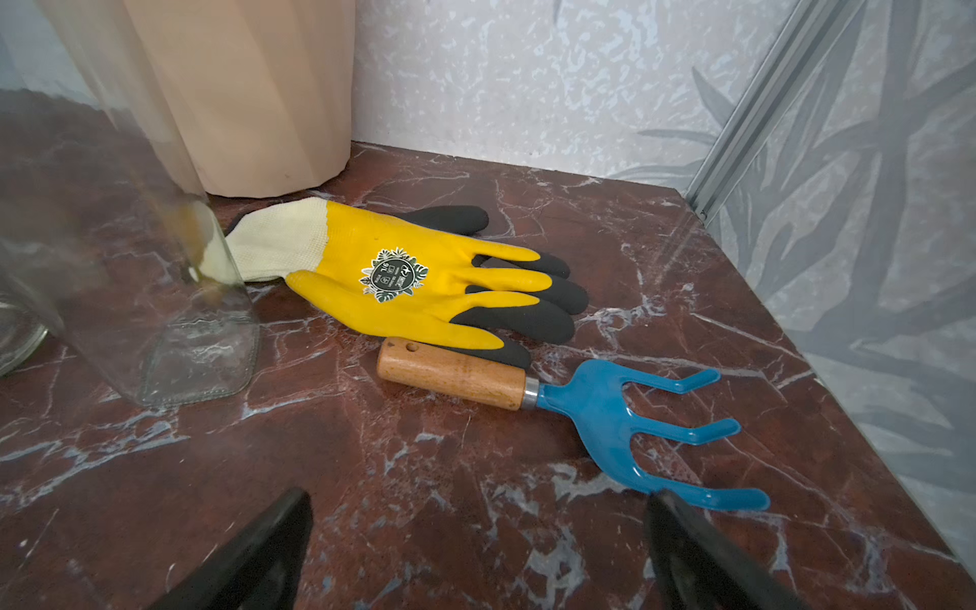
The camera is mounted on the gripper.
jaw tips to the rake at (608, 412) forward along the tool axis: 9 cm
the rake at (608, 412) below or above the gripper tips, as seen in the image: above
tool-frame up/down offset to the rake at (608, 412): down 5 cm
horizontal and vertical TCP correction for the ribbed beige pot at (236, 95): left 16 cm, up 10 cm
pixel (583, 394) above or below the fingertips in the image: above
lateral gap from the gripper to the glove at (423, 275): left 4 cm
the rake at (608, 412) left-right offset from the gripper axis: right 7 cm
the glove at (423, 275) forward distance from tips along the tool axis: 15 cm
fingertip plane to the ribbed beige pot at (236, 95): 20 cm
